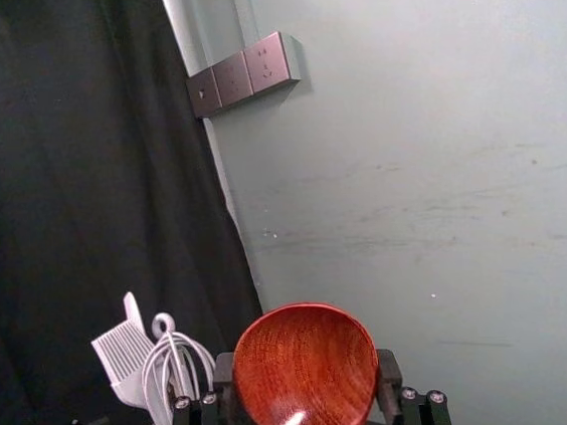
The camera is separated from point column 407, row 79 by 64.3 cm.
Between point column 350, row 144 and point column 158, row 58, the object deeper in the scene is point column 158, row 58.
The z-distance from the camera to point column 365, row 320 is 79.8 cm.
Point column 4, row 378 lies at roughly 66.8 cm from the camera.
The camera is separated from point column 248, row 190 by 88.5 cm.
